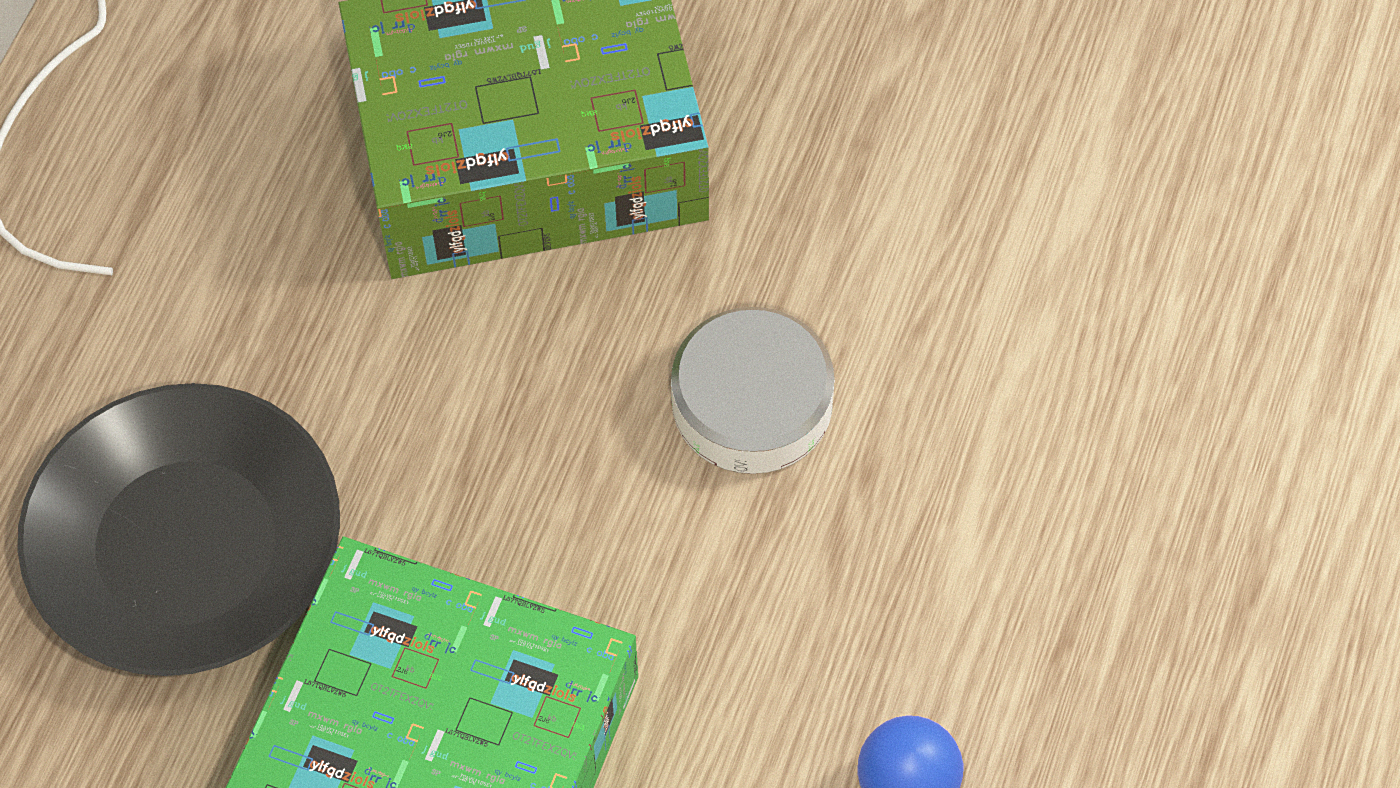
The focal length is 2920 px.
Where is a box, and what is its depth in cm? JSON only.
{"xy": [523, 125], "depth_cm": 154.0}
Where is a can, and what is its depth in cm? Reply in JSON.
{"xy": [752, 390], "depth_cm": 151.2}
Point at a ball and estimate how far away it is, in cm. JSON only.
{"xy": [910, 756], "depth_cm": 140.1}
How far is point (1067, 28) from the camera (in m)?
1.658
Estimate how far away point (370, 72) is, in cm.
155.6
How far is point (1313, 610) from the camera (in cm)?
149.1
